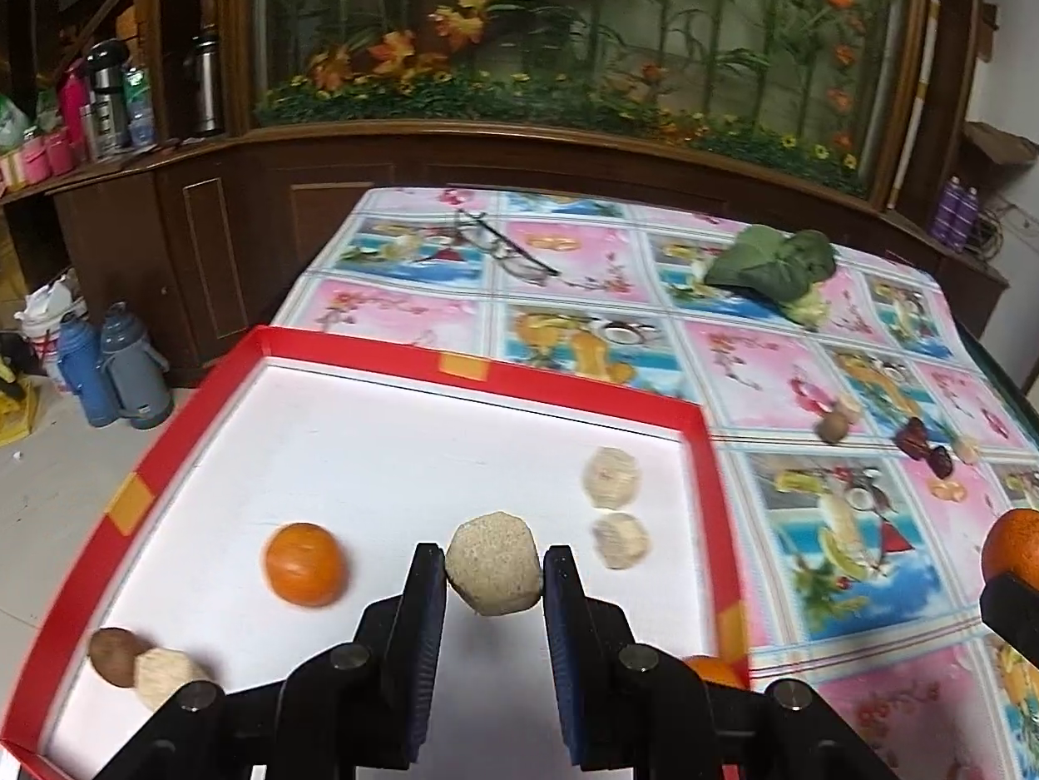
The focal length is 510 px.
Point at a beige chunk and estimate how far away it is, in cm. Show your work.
Position in the image: (492, 563)
Edges: (481, 516), (502, 614)
Apparent span = sqrt((502 - 481)^2 + (614 - 516)^2) = 100 px
Actual span ≈ 2.4 cm
Depth = focal length * actual span / apparent span = 510 * 2.4 / 100 = 12.2 cm
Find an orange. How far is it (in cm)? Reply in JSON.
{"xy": [302, 556], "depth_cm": 16.6}
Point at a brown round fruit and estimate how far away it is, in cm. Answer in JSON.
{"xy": [113, 650], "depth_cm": 12.9}
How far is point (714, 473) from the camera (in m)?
0.226
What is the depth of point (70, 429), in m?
1.197
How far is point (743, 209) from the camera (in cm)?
109.4
